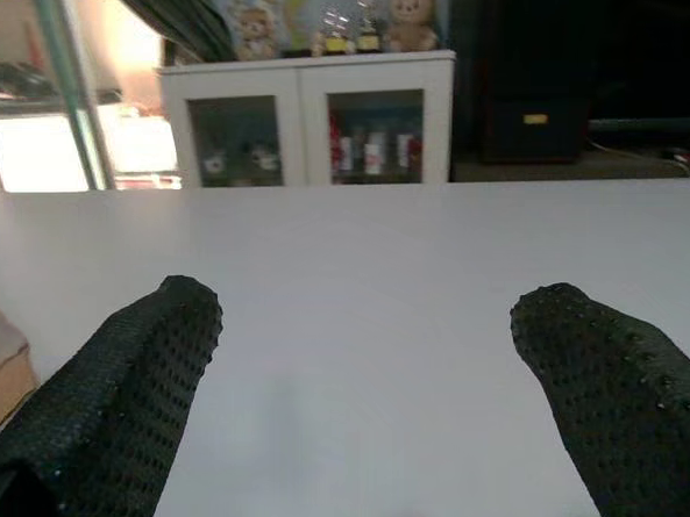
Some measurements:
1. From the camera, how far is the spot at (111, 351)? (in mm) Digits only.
68
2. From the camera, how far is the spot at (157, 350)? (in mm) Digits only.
73
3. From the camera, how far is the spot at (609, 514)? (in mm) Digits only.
76
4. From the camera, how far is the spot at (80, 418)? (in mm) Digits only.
57
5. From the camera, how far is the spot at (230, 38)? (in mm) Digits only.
1253
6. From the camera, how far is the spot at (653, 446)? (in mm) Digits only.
66
